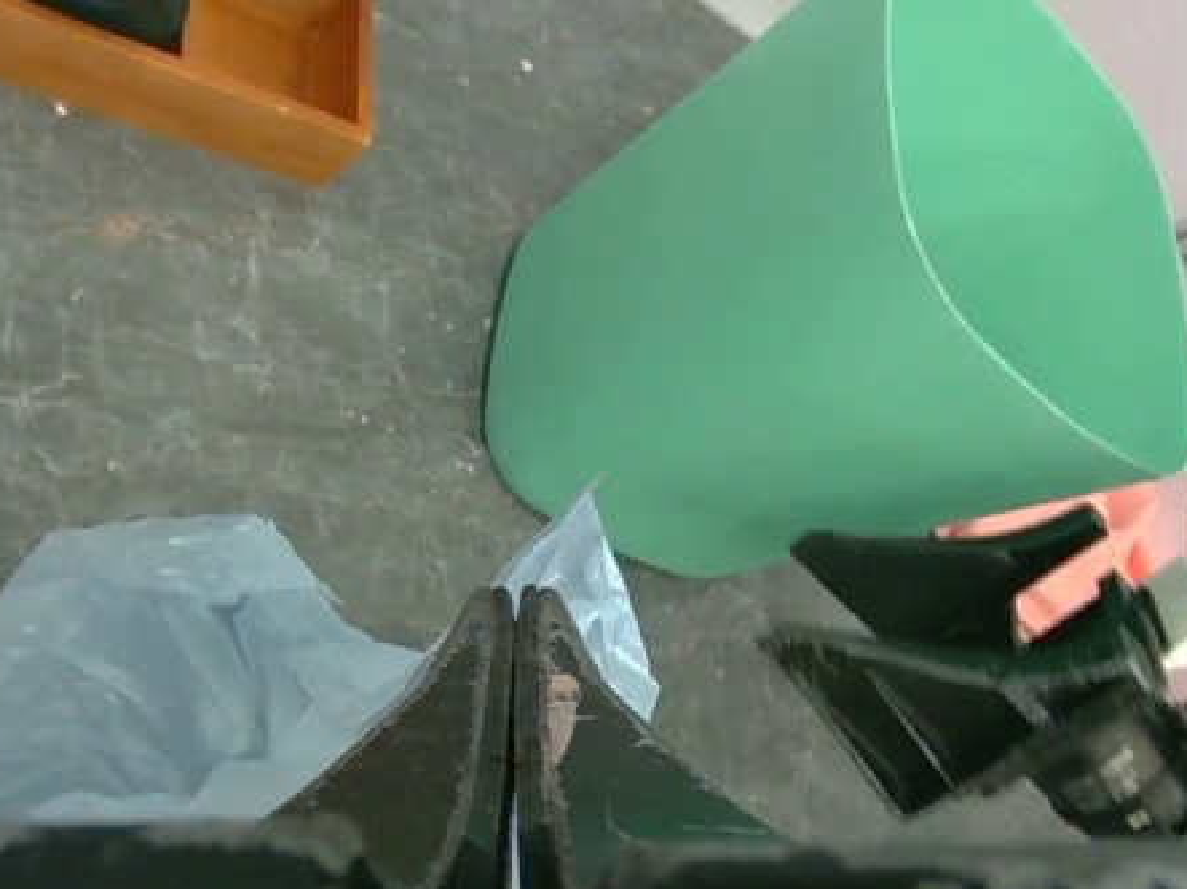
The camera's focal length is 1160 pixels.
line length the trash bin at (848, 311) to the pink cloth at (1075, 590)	16 cm
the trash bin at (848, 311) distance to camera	41 cm
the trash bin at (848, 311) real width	21 cm
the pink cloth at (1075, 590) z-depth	47 cm
